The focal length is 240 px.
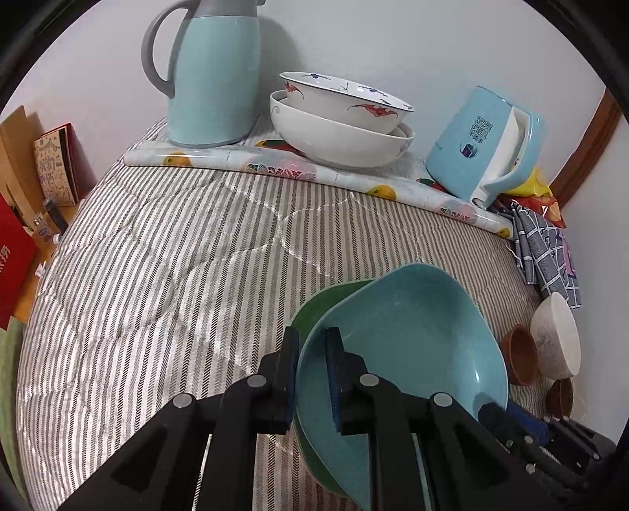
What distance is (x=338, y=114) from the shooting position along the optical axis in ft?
0.70

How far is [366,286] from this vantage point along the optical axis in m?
0.15

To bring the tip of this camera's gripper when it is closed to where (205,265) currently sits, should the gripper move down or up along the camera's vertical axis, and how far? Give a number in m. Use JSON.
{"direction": "up", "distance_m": 0.041}

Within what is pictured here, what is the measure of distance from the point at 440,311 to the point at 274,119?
26.4 centimetres

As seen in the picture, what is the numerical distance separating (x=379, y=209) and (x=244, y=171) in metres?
0.16

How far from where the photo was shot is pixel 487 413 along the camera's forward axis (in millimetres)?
112

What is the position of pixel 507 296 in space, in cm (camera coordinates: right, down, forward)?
(27.4, 3.1, 25.2)

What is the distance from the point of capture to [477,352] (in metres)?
0.15

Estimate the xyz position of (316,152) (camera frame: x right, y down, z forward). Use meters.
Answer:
(0.006, -0.135, 0.245)

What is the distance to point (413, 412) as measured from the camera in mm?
67

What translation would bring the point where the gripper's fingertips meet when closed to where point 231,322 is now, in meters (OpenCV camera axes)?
(-0.057, 0.000, 0.035)

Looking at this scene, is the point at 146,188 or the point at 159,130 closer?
the point at 146,188

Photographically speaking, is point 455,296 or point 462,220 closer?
point 455,296

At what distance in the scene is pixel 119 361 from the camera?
0.414 ft

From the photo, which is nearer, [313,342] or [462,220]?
[313,342]

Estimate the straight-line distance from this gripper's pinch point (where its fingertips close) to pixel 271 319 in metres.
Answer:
0.05

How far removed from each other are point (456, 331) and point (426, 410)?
0.400 feet

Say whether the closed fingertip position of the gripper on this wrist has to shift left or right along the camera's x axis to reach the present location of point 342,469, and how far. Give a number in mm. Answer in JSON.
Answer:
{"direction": "right", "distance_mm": 18}

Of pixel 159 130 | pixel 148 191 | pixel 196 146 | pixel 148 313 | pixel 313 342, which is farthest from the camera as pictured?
pixel 159 130

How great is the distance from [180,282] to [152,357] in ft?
0.21

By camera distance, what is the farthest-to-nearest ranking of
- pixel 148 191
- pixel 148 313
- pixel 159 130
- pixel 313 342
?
1. pixel 159 130
2. pixel 148 191
3. pixel 148 313
4. pixel 313 342

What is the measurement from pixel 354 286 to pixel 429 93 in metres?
0.41

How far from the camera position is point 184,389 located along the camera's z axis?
0.13 metres

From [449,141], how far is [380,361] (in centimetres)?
35.7

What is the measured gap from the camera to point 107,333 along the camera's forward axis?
133 mm

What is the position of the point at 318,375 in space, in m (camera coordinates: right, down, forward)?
(0.004, 0.054, 0.120)

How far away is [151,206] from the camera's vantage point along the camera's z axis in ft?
0.66
